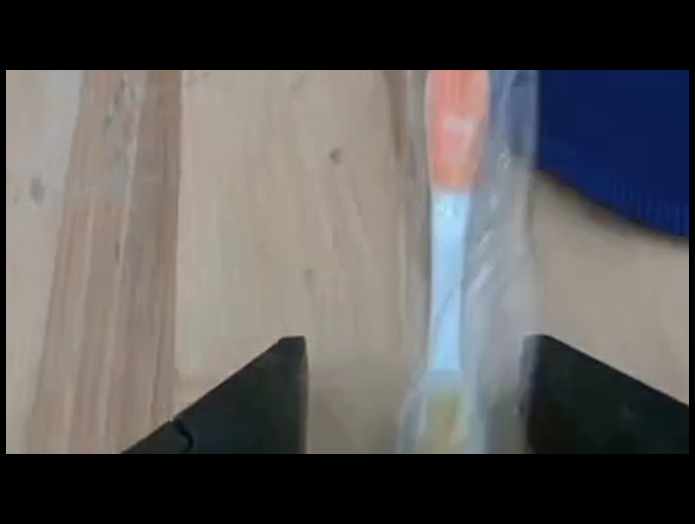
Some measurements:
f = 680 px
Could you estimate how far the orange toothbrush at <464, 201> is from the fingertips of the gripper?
Roughly 29 mm
